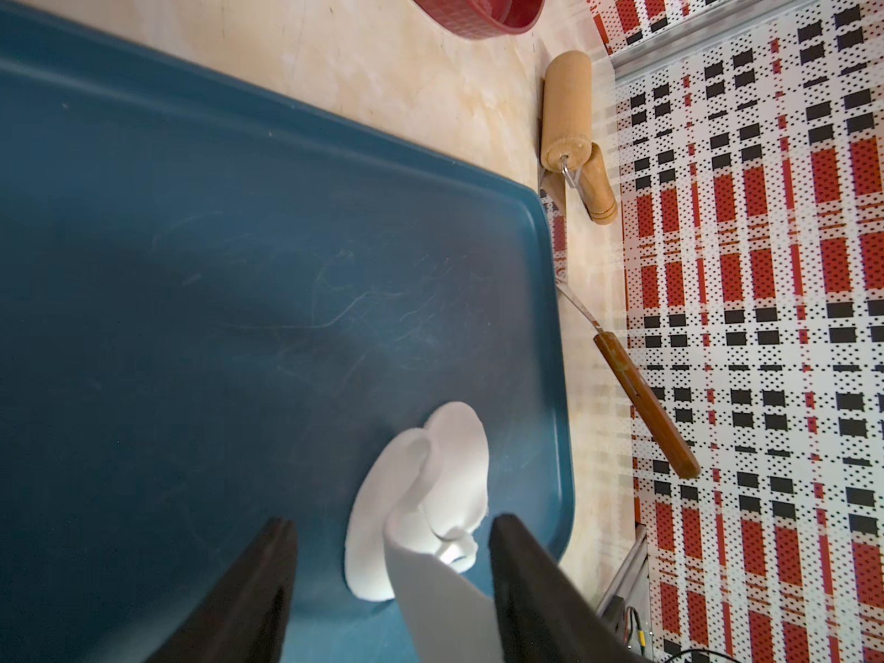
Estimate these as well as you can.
1. Along the tool's pointing axis, how far past the tip is the white dough @ <456, 459>? Give it in centimetres.
8.1
2. Is the white dough @ <456, 459> right of the gripper or left of it?
right
